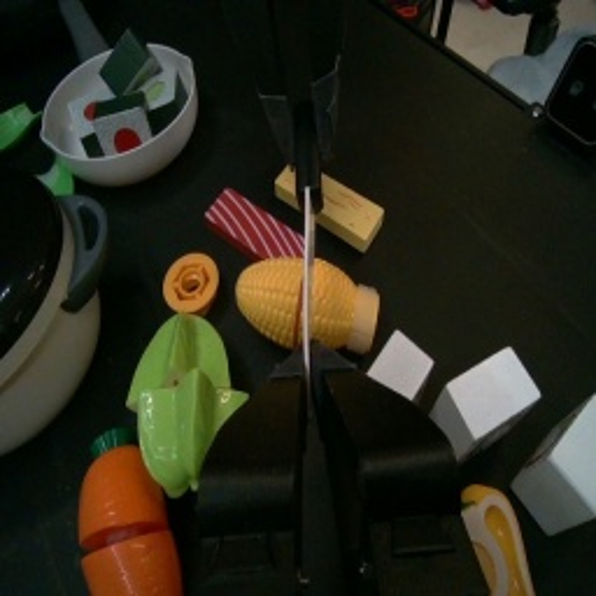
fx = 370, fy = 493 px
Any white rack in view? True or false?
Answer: false
Distance between the red striped slice at (233,226) and the point at (187,399) please
[inches] Leave out the unit.
Answer: 4.3
How much distance separates the camera from the green husk at (182,385) (inches)? Leave out the unit.
Answer: 6.1
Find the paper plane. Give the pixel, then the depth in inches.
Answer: no paper plane in view
please estimate depth for the carrot at (131,524)
[inches] Leave out the unit.
Answer: 5.7
